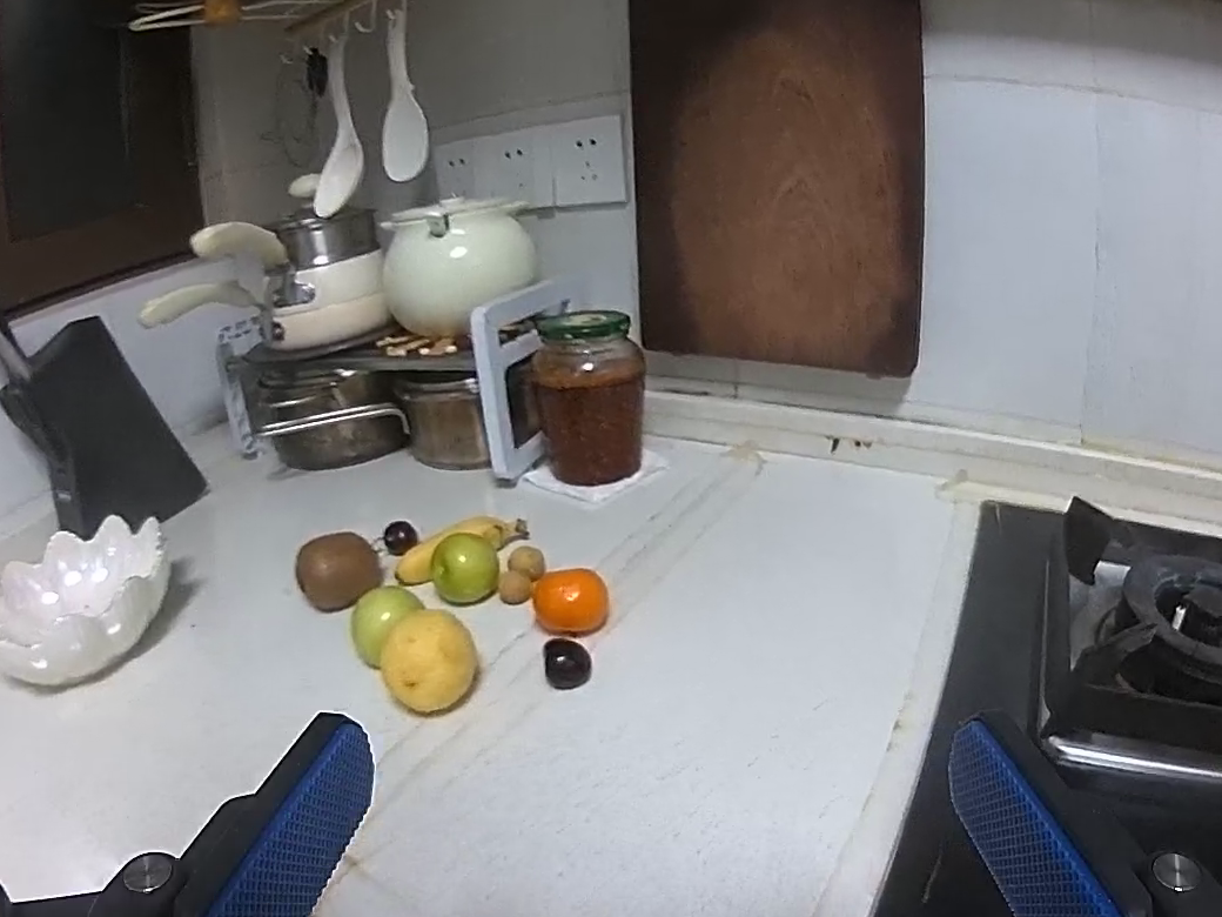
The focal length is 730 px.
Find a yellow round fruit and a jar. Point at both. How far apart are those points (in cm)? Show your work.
Yellow round fruit: at (429, 662), depth ~ 36.7 cm
Jar: at (586, 370), depth ~ 60.3 cm
Gap across the image ~ 20.6 cm
Depth gap = 60.3 - 36.7 = 23.6 cm
Total distance = sqrt(gap across the image**2 + depth gap**2) = sqrt(20.6**2 + 23.6**2) = 31.3 cm
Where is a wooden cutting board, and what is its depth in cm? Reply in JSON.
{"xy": [776, 94], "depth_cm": 54.0}
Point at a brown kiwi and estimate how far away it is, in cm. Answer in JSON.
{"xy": [338, 567], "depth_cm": 47.4}
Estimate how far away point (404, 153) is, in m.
0.64
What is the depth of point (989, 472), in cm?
60.6
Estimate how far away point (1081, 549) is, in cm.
42.6
